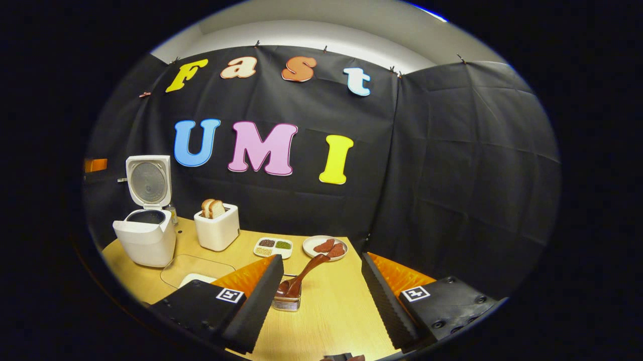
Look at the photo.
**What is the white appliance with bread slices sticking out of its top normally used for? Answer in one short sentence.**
It is normally used for toasting slices of bread.

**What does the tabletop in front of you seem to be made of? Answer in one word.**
Wood

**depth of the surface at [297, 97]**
It's 78.3 centimeters away.

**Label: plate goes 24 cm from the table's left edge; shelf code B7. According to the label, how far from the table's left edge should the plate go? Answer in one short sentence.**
The plate should go 24 cm from the table's left edge.

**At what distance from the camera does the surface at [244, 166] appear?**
Somewhere near 77.2 centimeters.

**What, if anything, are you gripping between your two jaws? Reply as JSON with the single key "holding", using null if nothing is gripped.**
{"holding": null}

